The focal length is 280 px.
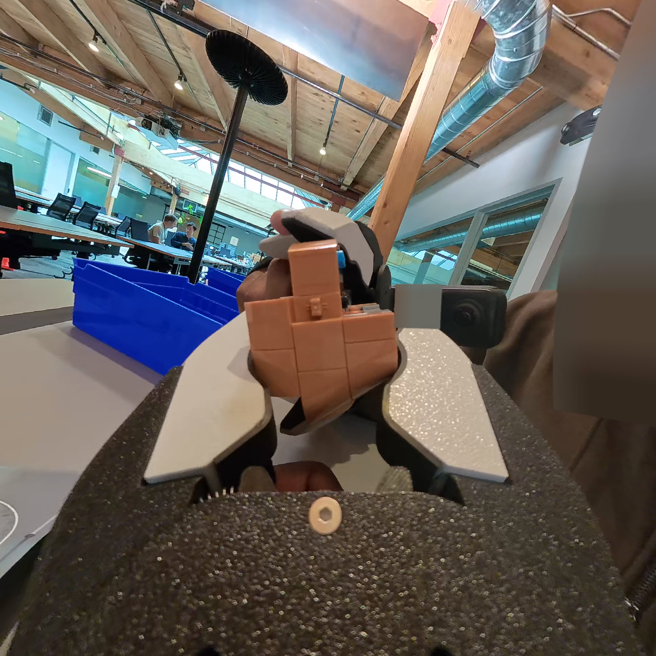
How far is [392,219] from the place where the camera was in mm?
1821

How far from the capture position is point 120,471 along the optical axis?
0.061m

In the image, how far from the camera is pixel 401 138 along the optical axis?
72.83 inches

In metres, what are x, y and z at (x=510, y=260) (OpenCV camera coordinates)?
(2.518, -0.929, 3.788)

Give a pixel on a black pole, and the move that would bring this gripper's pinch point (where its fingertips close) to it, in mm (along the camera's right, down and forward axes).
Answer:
(214, 197), offset (-614, -694, 1345)

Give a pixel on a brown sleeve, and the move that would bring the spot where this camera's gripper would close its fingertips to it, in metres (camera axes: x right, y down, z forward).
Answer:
[585, 461], offset (0.229, 0.128, 0.100)

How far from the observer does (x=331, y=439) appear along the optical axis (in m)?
0.367

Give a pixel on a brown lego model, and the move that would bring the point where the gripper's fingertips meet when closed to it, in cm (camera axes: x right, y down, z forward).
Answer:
(321,340), offset (-0.2, 1.4, -5.4)

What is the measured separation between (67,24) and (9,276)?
173.87 inches

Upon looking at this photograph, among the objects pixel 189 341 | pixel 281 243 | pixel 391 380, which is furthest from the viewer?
pixel 189 341

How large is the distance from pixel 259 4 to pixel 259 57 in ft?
2.868

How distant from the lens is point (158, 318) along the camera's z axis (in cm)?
35.8

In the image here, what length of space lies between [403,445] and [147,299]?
0.393 metres

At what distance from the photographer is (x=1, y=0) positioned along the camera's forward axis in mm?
3948

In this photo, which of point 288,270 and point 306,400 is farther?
point 288,270

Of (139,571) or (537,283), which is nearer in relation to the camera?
(139,571)

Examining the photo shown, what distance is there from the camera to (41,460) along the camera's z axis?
0.199m

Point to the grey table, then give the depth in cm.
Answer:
(71, 390), 28.2 cm

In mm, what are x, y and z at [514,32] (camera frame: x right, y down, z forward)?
(994, -1578, 1470)

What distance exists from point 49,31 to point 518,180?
6.595 m

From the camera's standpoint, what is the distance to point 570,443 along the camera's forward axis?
0.260 meters
